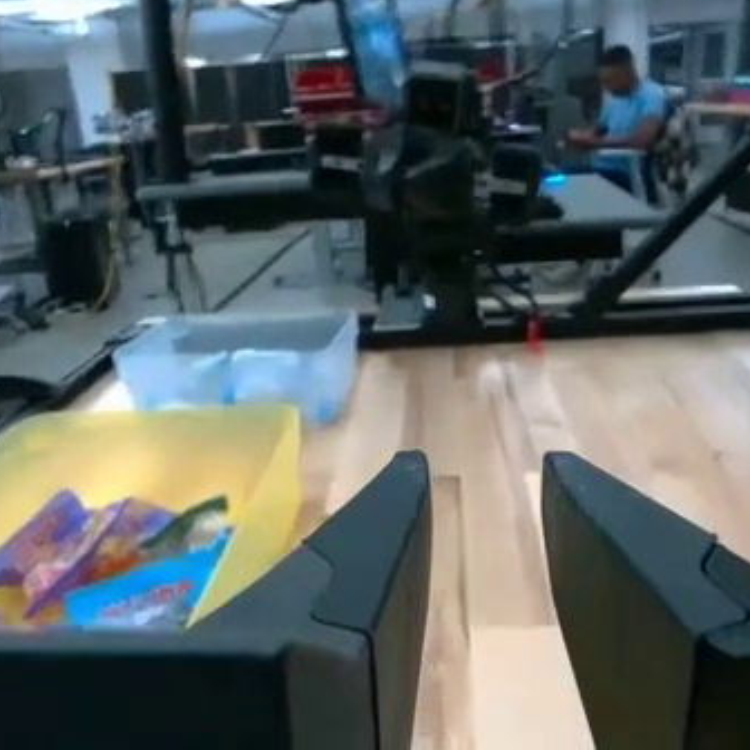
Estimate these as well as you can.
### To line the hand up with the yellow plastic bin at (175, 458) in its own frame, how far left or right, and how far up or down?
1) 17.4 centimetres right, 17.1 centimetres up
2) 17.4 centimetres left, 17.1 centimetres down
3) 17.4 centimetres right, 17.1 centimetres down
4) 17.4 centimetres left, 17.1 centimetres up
2)

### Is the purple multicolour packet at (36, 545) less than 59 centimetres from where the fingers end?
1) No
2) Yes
2)

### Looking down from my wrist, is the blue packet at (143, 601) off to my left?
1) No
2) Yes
2)

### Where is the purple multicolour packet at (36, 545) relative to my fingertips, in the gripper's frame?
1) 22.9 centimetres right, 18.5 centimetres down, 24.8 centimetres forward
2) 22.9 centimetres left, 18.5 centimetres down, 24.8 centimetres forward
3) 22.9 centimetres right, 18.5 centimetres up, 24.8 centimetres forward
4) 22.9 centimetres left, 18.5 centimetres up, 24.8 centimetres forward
2)

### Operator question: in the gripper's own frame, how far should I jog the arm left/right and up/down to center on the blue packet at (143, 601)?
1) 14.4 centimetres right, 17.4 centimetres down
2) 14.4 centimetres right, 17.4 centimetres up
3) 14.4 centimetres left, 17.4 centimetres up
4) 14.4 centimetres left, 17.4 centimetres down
4)

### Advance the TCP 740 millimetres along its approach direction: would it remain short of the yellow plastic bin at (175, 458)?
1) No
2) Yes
1)

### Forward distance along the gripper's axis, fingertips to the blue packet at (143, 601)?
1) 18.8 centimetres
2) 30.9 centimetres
1)

